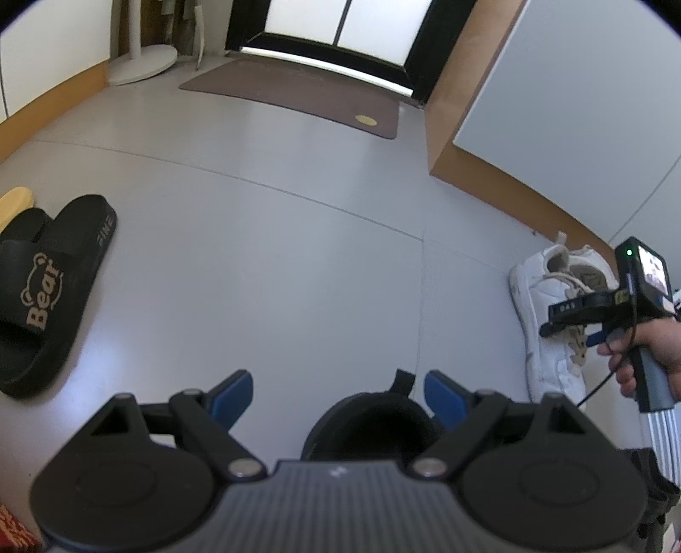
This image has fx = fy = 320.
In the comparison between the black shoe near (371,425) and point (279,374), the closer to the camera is the black shoe near (371,425).
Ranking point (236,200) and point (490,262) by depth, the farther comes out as point (490,262).
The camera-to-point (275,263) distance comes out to 369 millimeters.
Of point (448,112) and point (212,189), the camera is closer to point (212,189).
